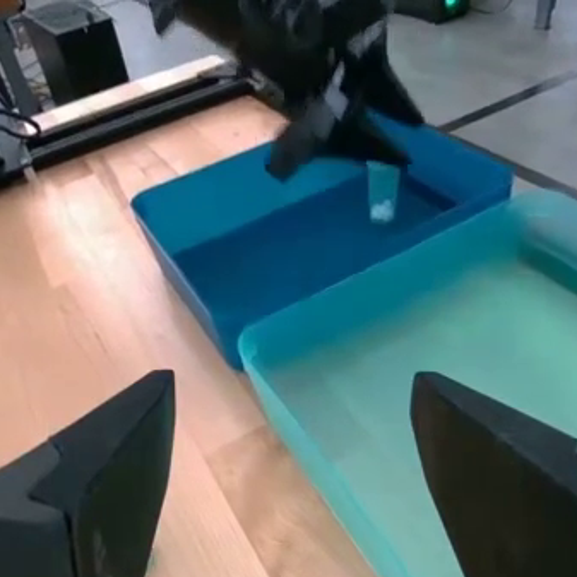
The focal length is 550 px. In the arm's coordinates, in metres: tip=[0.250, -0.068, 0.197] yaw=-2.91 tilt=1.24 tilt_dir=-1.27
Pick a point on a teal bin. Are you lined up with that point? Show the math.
Teal bin: pixel (517, 370)
Spot straight below the gripper: below the picture
Gap right in the picture ≈ 0.134 m
Gap up in the picture ≈ 0.175 m
Picture right, in the arm's axes = (cos(yaw), sin(yaw)) = (cos(-2.91), sin(-2.91)) = (-0.973, -0.230)
Picture up, in the arm's axes = (-sin(yaw), cos(yaw)) = (0.230, -0.973)
Move = gap right · picture right + gap up · picture up = 0.134 · (-0.973, -0.230) + 0.175 · (0.230, -0.973) = (-0.090, -0.201) m
Goal = tip + move = (0.250, -0.068) + (-0.090, -0.201) = (0.160, -0.269) m
Length of the move = √((-0.090)² + (-0.201)²) = 0.220 m
Lined up (within 0.02 m)? 0.220 ≥ 0.02, so no
